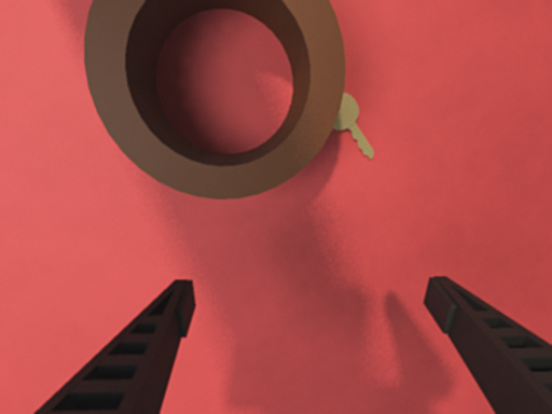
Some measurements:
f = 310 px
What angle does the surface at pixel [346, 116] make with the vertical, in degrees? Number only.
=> 90
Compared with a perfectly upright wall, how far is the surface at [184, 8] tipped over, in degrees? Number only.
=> 0
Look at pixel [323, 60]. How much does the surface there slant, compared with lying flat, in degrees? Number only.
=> 0
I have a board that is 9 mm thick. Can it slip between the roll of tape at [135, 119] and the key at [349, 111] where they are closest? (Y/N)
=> N
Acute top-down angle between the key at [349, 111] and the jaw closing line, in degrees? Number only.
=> 52
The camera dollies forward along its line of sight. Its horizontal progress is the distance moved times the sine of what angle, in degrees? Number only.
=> 18
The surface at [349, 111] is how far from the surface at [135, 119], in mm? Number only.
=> 117
